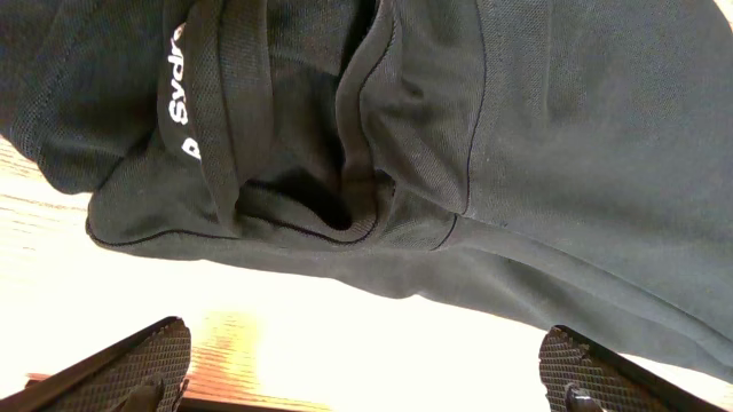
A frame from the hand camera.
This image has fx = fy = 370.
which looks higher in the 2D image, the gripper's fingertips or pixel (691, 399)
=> the gripper's fingertips
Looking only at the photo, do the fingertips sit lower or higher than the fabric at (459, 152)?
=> lower
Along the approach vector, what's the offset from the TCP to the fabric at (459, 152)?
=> approx. 12.0 cm
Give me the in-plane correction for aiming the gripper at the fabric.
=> 4.9 cm to the right, 1.1 cm up
